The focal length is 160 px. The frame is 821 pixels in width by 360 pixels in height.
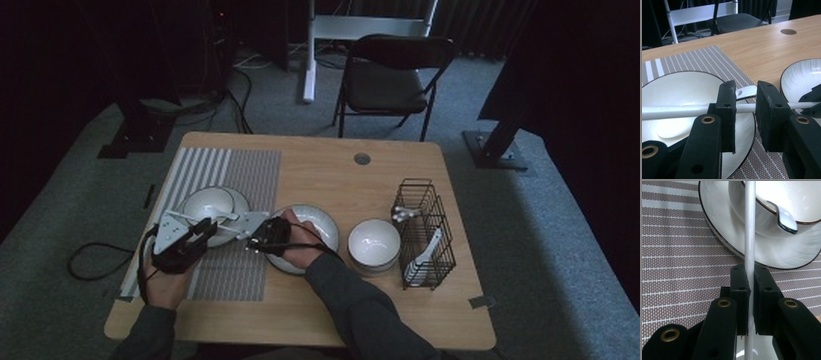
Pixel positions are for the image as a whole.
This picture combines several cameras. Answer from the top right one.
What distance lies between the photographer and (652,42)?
1576mm

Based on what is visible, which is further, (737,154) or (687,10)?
(687,10)

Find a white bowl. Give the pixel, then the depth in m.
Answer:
(673, 89), 0.215 m

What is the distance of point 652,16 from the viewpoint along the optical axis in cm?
138.0

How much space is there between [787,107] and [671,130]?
169 mm

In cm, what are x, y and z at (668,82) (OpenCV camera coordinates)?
(-8.3, -0.9, 21.2)

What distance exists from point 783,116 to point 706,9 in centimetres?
192.8

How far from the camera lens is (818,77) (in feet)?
0.97

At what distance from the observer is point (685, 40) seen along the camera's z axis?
1.93 metres

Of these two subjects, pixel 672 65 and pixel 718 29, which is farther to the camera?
pixel 718 29

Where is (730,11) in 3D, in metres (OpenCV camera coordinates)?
(-0.013, -0.906, 1.872)

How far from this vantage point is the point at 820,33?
50.1cm

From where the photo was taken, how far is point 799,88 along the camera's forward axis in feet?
0.91

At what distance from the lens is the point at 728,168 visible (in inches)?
6.79

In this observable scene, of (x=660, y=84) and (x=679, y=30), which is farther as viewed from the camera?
(x=679, y=30)

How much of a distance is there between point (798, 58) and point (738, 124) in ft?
0.82

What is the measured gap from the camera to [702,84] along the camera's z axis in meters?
0.22

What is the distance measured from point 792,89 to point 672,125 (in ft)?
0.63

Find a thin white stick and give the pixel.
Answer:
[647,113]
